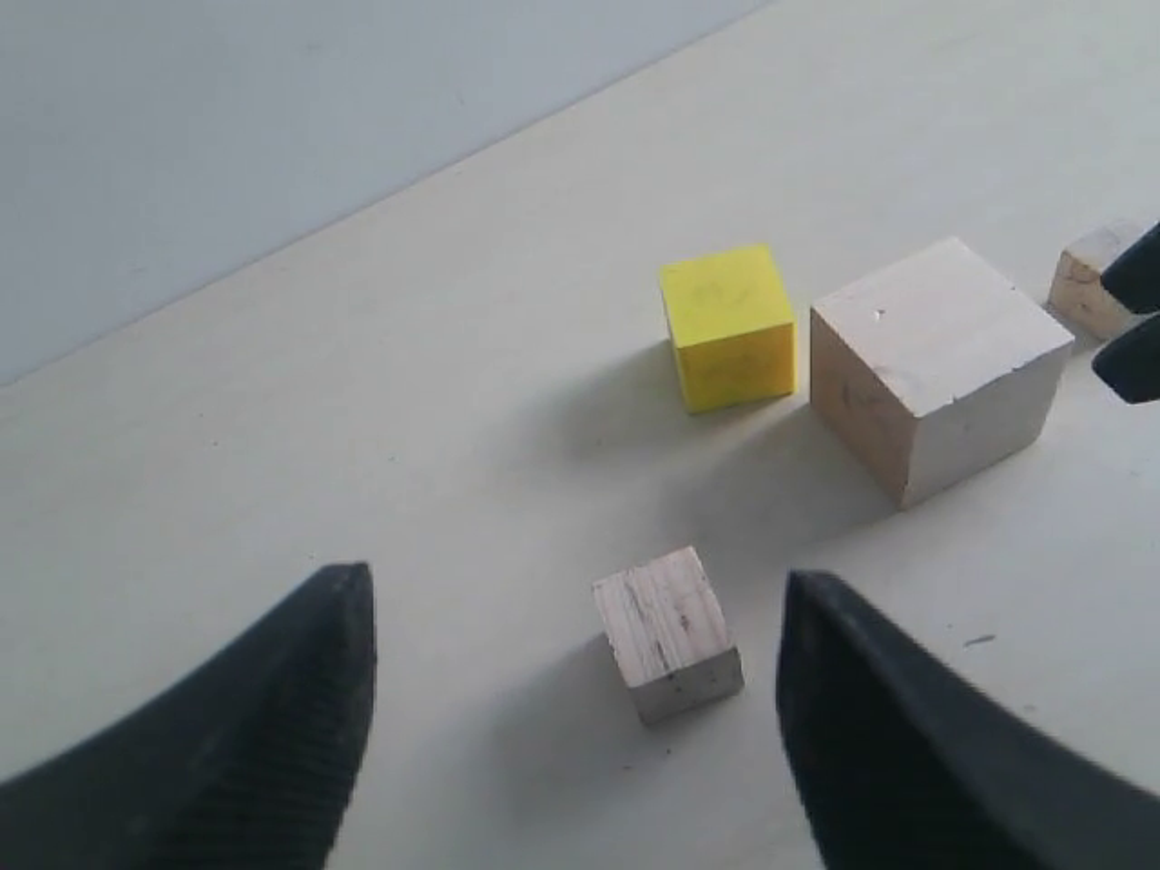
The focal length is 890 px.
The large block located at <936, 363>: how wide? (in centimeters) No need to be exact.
Around 11cm, I'd say.
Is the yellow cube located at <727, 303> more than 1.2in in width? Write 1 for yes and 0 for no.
1
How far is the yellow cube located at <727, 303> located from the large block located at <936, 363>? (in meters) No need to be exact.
Best guess: 0.11m.
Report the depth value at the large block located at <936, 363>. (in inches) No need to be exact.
Roughly 15in.
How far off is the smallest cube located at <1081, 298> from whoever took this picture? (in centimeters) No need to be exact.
Roughly 47cm from the viewpoint.
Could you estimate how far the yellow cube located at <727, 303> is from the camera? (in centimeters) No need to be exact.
I'd say 46cm.
